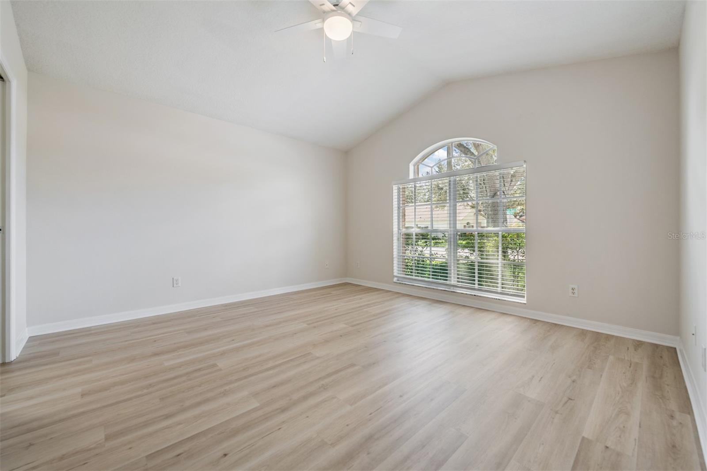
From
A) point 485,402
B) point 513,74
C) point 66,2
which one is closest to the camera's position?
point 485,402

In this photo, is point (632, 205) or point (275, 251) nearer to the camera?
point (632, 205)

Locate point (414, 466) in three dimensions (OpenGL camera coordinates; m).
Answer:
(0.26, -1.00, -1.30)

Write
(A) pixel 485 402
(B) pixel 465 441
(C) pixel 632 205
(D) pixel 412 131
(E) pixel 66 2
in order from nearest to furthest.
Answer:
1. (B) pixel 465 441
2. (A) pixel 485 402
3. (E) pixel 66 2
4. (C) pixel 632 205
5. (D) pixel 412 131

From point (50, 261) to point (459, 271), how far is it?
4.75 m

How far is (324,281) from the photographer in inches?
217

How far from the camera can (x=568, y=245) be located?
325 centimetres

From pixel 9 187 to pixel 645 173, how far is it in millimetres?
5419

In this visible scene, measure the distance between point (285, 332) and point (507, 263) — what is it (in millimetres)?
2786

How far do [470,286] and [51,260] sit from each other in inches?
190

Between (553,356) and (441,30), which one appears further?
(441,30)

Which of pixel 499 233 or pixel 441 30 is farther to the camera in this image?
pixel 499 233

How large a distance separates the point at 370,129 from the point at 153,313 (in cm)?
419

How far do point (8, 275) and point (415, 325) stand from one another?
3526 mm

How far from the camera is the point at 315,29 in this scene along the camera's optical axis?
2.90 metres

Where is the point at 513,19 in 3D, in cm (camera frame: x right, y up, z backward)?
(143, 193, -267)

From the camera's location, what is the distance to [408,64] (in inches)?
146

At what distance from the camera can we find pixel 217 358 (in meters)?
2.44

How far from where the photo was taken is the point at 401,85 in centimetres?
413

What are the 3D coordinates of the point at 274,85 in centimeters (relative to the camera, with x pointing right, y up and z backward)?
(-97, 185, -369)

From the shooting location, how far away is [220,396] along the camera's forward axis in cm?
187

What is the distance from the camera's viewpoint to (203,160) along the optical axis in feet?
13.3

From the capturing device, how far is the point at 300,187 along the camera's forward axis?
5.15 metres
